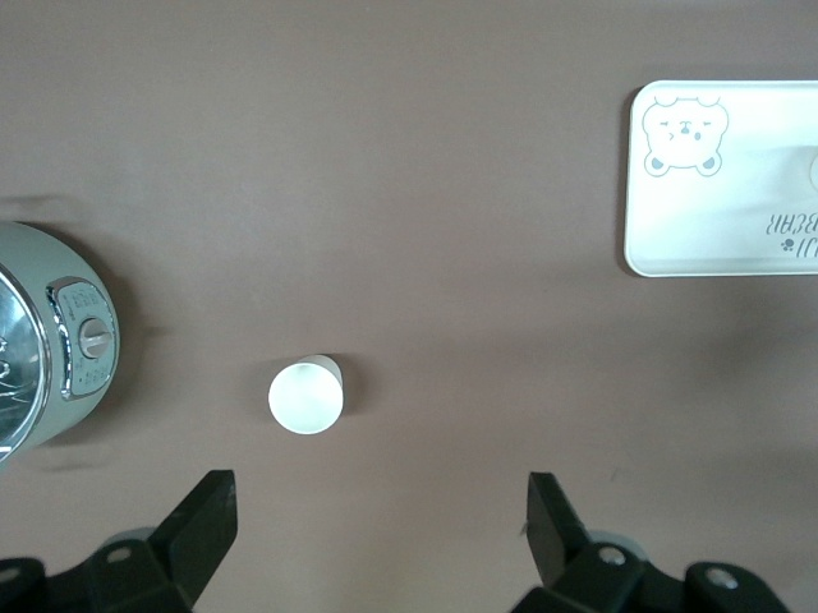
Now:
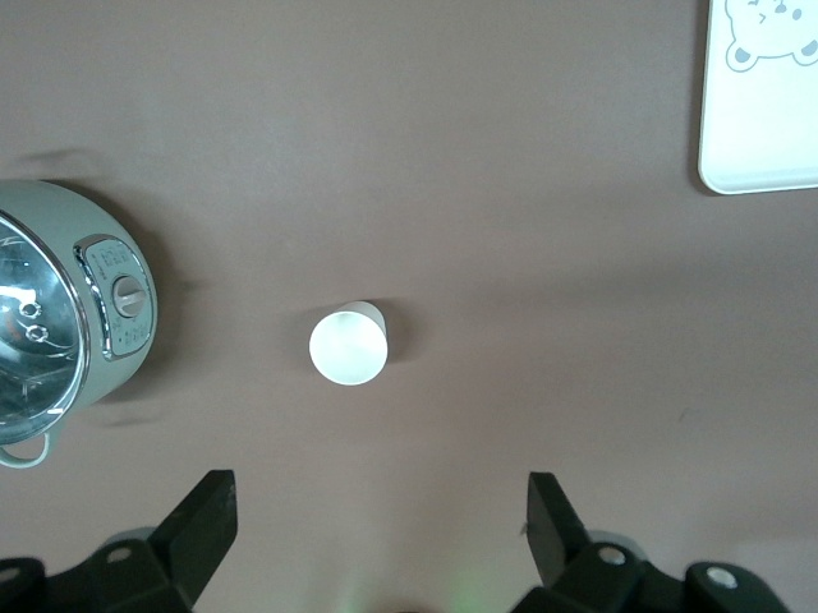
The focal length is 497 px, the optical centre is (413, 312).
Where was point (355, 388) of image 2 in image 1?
[310, 438]
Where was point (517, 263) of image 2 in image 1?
[466, 327]
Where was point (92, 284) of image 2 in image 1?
[60, 323]
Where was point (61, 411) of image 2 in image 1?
[10, 450]
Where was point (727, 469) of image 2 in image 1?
[654, 527]
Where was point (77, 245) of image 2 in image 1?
[49, 286]
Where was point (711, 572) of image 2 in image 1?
on the gripper
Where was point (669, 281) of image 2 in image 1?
[600, 350]
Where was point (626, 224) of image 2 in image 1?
[564, 297]
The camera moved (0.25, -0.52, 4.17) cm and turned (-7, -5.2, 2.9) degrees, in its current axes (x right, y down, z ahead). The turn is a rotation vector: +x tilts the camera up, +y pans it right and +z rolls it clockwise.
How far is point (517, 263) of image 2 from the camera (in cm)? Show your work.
Same point in image 1: (466, 327)
Lens distortion: small
With the camera's turn undone = (466, 327) rotated by (7, 5.2, -2.9) degrees = (512, 262)
Shift in x = 512 − 517 = -5 px, too small to triangulate
Estimated depth ≈ 54.2 cm
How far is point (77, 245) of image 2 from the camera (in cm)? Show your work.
Same point in image 1: (49, 286)
Lens distortion: small
With the camera's turn undone = (49, 286) rotated by (7, 5.2, -2.9) degrees = (108, 244)
Shift in x = 108 − 77 = 31 px
Pixels from centre = 108 − 413 = -305 px
Depth = (focal length × move right − pixels from centre × move ahead) ÷ shift = (497 × 0.25 − (-305) × 4.17) ÷ 31 = (124.25 − (-1271.85)) ÷ 31 = 1396.1 ÷ 31 = 45.0 cm
